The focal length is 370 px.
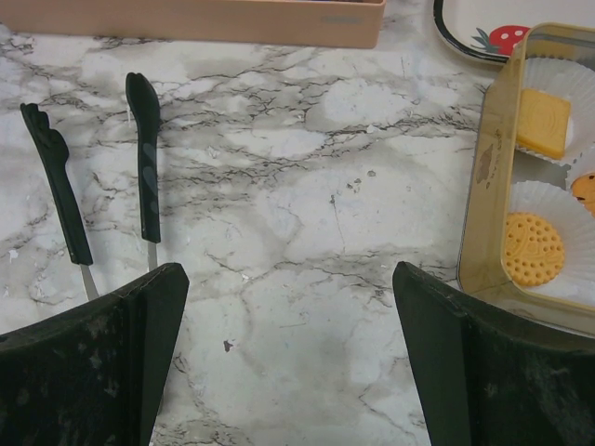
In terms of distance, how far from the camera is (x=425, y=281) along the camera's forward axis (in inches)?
4.54

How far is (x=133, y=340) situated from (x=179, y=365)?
14.3cm

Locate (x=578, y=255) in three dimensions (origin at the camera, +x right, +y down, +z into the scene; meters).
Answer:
(0.176, 0.019, 0.228)

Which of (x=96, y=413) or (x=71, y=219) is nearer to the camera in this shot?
(x=96, y=413)

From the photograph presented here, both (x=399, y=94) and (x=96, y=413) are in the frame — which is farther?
(x=399, y=94)

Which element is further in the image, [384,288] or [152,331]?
[384,288]

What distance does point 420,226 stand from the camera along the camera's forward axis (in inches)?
10.06

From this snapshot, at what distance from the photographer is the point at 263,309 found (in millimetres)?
242

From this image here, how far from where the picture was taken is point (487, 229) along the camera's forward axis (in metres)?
0.213

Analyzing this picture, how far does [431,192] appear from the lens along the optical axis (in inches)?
10.33

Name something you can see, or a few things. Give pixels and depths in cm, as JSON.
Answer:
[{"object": "tin", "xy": [483, 177], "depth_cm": 24.0}, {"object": "bench", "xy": [307, 186], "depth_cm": 26.7}]

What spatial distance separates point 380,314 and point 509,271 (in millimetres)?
84

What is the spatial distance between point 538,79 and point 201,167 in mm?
258

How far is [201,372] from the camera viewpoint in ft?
0.762

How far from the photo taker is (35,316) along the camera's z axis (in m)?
0.246

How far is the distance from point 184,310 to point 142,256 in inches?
1.97

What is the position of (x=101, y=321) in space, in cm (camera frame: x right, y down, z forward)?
(-5.0, 2.4, 9.0)

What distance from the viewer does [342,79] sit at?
0.294 m
